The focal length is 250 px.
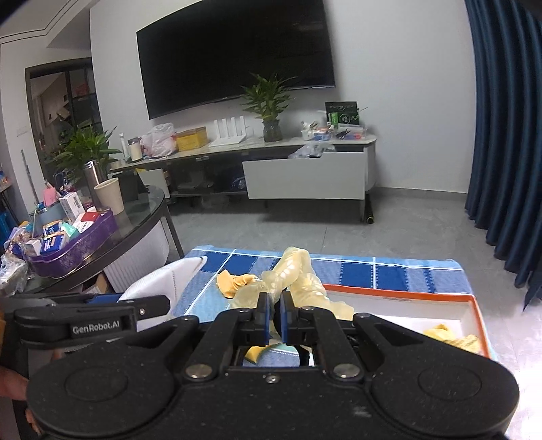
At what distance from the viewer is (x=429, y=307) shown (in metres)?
0.296

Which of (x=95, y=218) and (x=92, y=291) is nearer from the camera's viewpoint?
(x=92, y=291)

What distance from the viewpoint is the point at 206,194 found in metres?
1.543

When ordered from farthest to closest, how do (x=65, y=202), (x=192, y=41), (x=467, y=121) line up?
1. (x=192, y=41)
2. (x=467, y=121)
3. (x=65, y=202)

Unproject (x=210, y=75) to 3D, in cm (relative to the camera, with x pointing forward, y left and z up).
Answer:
(138.9, 40.8, 106.5)

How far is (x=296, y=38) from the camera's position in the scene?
3.728 ft

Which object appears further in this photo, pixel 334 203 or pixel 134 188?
pixel 334 203

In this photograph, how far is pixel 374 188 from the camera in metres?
1.598

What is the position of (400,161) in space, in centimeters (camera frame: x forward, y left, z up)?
(142.3, -82.7, 48.7)

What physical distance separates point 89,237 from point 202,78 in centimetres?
141.6

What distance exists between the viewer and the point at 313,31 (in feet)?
3.570

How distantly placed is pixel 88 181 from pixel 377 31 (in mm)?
1649

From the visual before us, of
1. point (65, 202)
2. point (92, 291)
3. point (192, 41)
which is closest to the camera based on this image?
point (92, 291)

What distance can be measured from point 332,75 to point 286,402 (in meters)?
1.564

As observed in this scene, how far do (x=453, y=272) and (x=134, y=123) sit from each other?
2331mm

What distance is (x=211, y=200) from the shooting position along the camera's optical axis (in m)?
1.702

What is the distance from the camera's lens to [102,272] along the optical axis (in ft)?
1.912

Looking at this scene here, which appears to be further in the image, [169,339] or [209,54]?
[209,54]

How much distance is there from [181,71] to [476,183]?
2.051m

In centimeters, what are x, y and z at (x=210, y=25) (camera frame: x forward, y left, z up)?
(118.7, 40.1, 138.8)

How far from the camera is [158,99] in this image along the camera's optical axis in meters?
1.579

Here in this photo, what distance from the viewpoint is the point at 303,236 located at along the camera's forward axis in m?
1.308

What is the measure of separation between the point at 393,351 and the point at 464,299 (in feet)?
1.051
